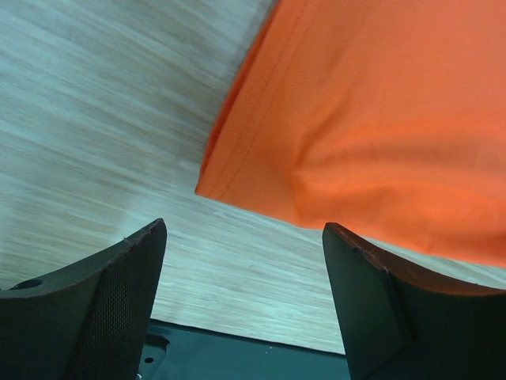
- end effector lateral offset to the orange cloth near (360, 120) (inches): right: 2.5
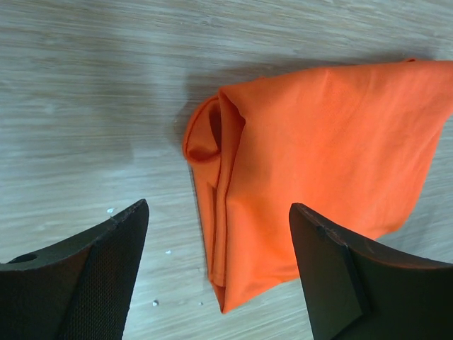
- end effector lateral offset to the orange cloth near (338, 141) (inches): right: 3.4
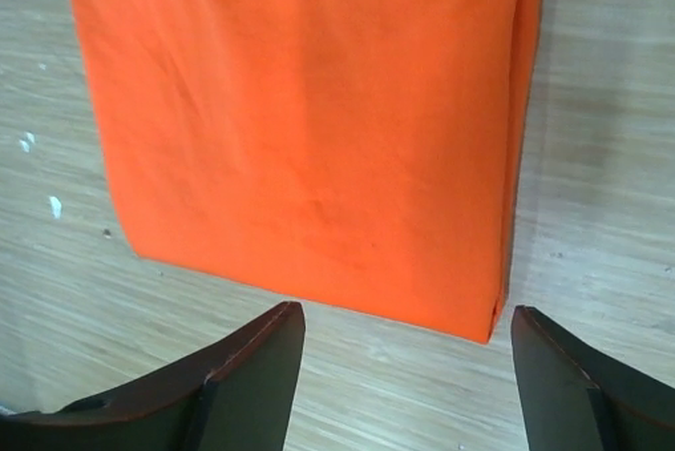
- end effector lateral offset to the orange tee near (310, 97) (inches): left: 1.6
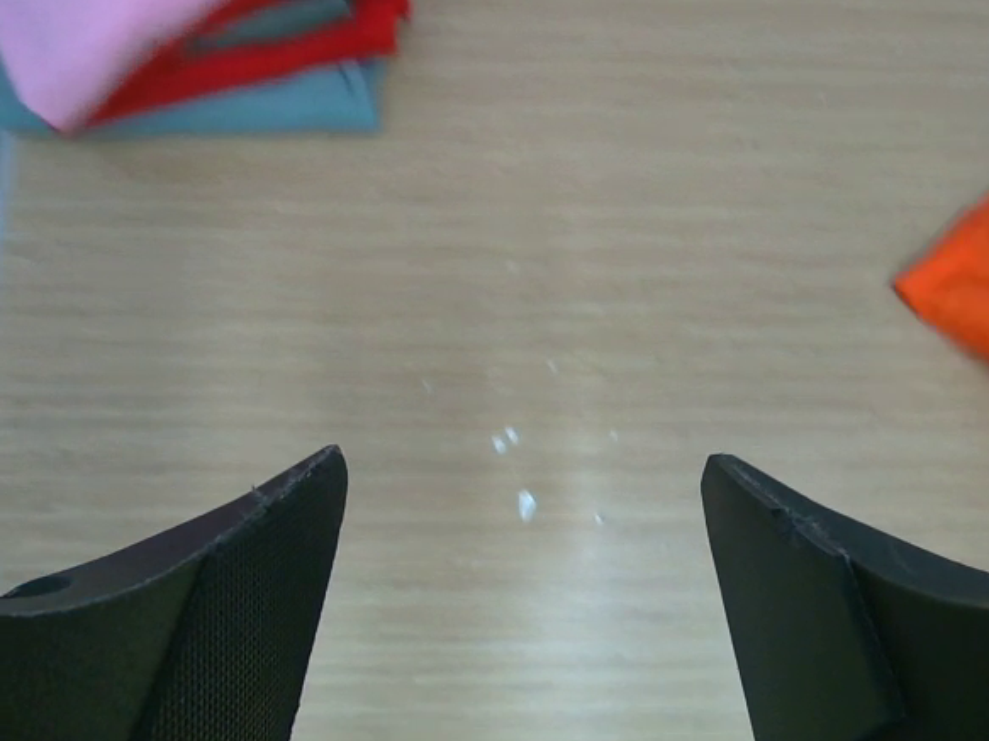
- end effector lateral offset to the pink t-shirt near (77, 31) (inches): left: 9.2
